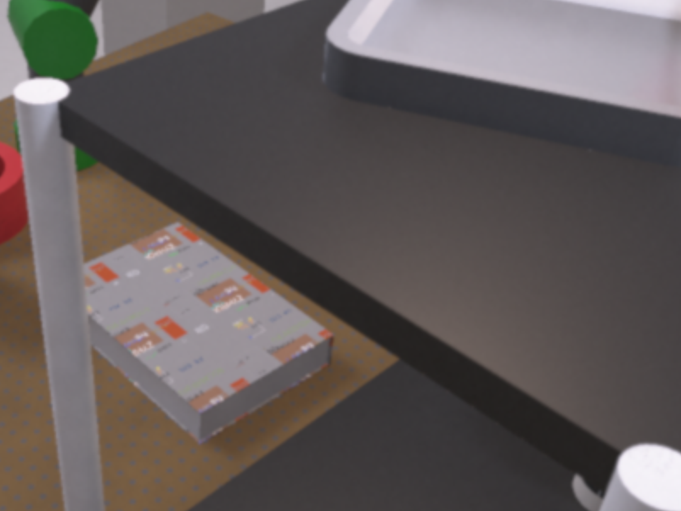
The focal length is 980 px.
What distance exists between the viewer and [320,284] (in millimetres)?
292

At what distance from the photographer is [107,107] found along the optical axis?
0.35m

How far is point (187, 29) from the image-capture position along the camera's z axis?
1.17m

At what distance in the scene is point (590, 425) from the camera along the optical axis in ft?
0.81

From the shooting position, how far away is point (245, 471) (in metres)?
0.61

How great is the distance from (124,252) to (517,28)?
16.40 inches

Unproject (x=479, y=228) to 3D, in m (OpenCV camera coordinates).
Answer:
(0.043, -0.008, 0.311)

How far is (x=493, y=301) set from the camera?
281mm

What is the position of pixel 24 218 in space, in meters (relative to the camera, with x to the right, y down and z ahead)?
(-0.268, -0.032, 0.817)

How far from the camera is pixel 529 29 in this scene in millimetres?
432

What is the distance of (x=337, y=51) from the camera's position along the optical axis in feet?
1.20

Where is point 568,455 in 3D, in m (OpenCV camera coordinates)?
(0.057, 0.050, 0.251)

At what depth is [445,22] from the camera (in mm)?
431
